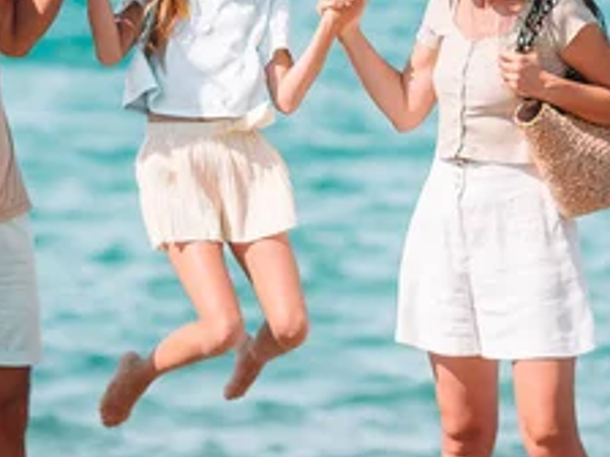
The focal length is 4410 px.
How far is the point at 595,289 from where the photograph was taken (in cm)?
2636

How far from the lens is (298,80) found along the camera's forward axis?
11.3 m

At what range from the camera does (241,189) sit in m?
11.7

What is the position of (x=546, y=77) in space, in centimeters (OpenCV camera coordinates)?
(60, -38, 1093)

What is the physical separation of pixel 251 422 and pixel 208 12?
9033 mm

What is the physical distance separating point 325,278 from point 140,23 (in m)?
15.3

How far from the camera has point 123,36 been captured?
1144cm

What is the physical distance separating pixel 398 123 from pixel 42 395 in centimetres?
1028

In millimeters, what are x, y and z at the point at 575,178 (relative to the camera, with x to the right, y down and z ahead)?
(680, -126, 11057)

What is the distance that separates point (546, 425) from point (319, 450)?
850 cm

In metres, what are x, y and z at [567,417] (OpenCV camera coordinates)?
(0.68, 0.49, 11.33)

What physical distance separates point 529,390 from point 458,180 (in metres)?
0.57

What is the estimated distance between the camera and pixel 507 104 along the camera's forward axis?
11119 mm

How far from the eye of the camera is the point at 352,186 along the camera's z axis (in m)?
32.1

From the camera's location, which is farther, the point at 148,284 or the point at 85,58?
the point at 85,58

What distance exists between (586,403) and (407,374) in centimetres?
130

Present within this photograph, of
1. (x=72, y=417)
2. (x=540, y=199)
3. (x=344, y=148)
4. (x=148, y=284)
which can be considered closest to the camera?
(x=540, y=199)

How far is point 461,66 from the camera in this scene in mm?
11166

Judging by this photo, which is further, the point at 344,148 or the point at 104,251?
the point at 344,148

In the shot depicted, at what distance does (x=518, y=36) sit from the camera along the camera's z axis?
1107cm

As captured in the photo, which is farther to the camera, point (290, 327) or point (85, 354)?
point (85, 354)

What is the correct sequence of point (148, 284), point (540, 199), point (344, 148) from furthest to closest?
point (344, 148)
point (148, 284)
point (540, 199)

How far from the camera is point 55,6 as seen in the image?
1114cm
